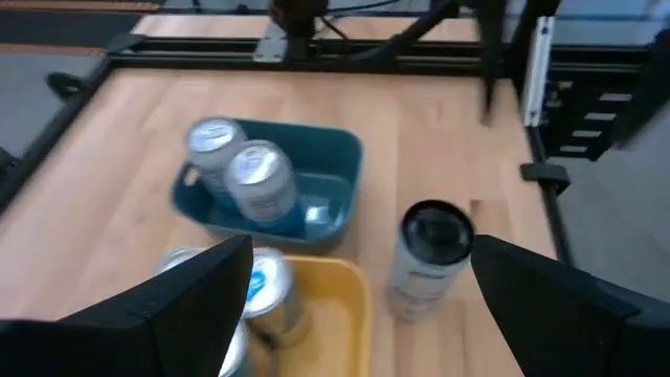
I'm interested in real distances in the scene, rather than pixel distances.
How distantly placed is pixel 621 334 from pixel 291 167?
0.432 metres

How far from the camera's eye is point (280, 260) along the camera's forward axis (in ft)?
0.853

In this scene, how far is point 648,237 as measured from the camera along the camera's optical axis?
120.5 centimetres

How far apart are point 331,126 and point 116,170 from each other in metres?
0.329

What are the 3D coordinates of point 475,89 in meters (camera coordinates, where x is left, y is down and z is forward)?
(-0.228, -0.168, 0.556)

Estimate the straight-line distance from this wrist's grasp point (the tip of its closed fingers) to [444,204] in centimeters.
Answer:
16.4

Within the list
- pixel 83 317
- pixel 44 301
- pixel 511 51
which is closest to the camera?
pixel 83 317

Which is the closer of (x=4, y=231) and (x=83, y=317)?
(x=83, y=317)

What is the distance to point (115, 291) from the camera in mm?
395

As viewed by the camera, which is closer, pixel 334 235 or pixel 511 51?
pixel 334 235

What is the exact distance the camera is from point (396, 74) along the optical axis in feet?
1.932

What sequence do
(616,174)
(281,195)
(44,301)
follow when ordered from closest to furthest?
(281,195), (44,301), (616,174)

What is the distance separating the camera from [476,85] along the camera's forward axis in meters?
0.561

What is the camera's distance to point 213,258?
3.42 inches

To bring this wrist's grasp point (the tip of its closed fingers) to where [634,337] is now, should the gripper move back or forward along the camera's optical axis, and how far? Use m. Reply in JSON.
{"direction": "back", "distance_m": 0.051}

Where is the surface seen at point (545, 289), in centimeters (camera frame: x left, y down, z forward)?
(-4.9, 2.3, 7.9)

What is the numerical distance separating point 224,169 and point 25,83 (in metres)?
2.420

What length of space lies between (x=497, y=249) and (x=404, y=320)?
28.5 cm

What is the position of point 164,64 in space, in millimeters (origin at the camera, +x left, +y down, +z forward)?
(325, -239, 632)

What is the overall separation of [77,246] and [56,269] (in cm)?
3.4

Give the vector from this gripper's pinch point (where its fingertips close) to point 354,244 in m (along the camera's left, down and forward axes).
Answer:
(-0.010, 0.045, 0.302)

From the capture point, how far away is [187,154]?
14.17 inches

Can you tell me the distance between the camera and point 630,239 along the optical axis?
1.206 metres

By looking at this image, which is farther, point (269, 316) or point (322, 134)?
point (322, 134)

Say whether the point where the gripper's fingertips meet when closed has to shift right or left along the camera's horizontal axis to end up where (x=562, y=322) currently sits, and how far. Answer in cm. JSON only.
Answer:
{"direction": "right", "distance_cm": 4.0}

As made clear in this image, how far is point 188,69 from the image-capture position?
2.077 ft

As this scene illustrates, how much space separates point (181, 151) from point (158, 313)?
0.508 meters
